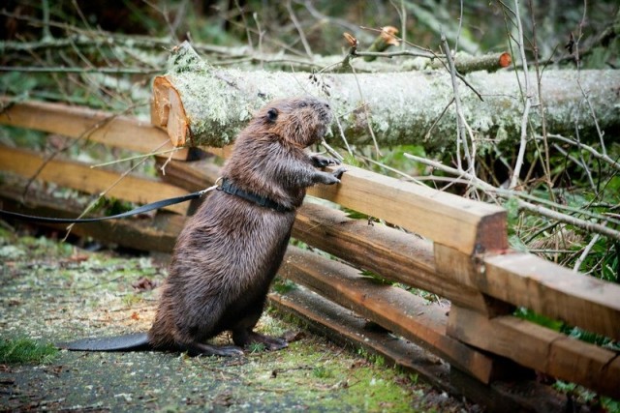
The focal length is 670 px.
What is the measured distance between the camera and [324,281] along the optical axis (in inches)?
156

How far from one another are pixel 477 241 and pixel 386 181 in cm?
73

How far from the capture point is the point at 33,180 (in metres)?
7.16

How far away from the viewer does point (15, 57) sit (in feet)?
26.6

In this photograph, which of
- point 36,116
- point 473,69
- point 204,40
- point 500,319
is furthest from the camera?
point 204,40

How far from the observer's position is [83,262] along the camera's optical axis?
597cm

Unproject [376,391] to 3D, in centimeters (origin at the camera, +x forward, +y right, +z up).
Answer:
(316, 31, -87)

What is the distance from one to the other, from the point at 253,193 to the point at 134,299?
170cm

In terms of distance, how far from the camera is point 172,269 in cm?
378

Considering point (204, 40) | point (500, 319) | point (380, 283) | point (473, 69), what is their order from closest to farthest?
point (500, 319)
point (380, 283)
point (473, 69)
point (204, 40)

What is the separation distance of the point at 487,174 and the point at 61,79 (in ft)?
20.5

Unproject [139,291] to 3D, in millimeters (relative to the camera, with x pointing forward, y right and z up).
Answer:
(5129, -1309, -653)

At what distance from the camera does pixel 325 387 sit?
127 inches

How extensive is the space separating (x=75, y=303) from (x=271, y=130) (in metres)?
2.14

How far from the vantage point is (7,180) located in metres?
7.43

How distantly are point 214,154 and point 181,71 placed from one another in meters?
1.28

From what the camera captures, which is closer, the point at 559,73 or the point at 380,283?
the point at 380,283

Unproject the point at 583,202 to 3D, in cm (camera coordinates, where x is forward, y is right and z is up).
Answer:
(480, 196, 3)

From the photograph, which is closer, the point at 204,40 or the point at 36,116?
the point at 36,116

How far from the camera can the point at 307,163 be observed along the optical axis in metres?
3.69

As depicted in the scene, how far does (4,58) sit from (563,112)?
22.1 ft

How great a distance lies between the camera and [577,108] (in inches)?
209

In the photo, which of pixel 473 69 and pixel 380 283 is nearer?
pixel 380 283
